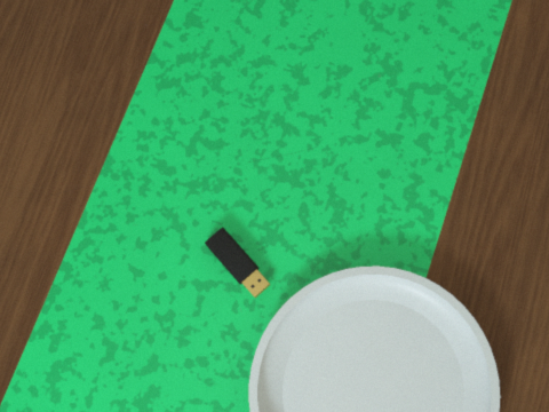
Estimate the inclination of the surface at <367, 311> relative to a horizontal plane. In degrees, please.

0

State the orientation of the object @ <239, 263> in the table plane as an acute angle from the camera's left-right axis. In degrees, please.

49

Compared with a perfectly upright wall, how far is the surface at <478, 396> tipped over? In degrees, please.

63

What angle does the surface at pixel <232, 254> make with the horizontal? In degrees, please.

0

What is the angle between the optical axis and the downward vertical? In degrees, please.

15

